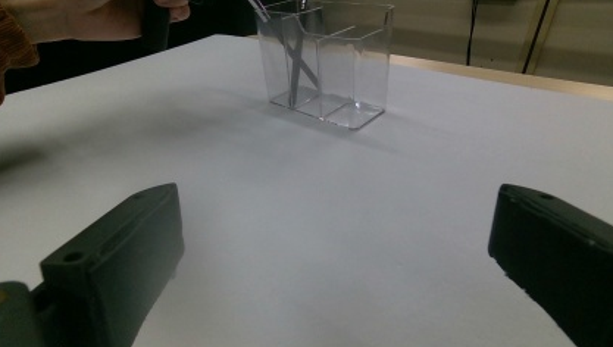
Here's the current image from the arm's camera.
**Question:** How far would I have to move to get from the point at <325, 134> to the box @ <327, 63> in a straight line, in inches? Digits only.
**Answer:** 2.5

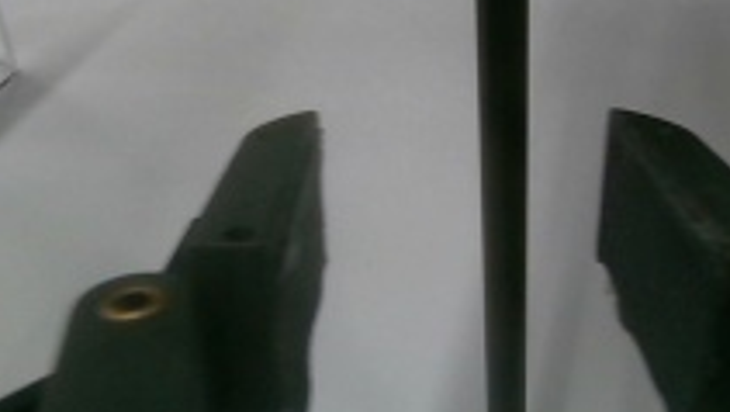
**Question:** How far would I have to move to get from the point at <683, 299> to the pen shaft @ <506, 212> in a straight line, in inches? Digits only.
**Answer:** 1.7

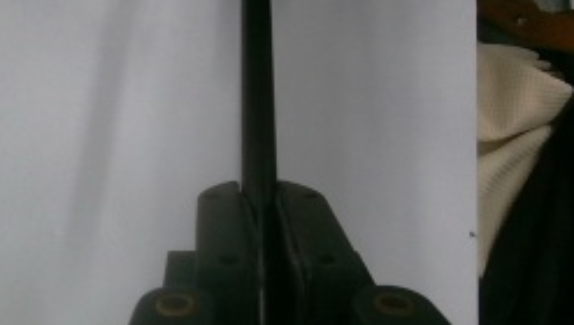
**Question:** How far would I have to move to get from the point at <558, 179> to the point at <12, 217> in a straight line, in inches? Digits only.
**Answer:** 10.0

